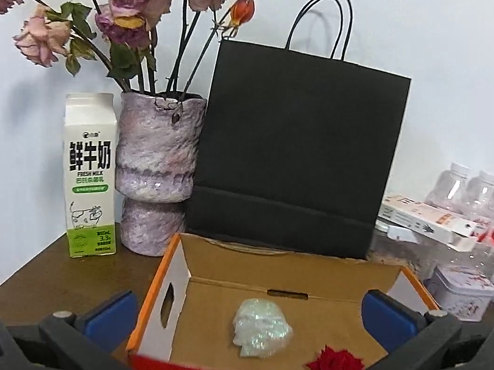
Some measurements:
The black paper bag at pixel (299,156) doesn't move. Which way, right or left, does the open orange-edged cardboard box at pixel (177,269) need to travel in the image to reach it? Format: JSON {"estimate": "right"}
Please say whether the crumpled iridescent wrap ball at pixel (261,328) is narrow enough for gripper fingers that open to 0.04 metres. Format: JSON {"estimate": false}
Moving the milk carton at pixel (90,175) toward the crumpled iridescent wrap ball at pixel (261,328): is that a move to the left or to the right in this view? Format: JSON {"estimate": "right"}
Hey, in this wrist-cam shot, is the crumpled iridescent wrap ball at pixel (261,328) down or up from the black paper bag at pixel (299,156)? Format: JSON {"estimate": "down"}
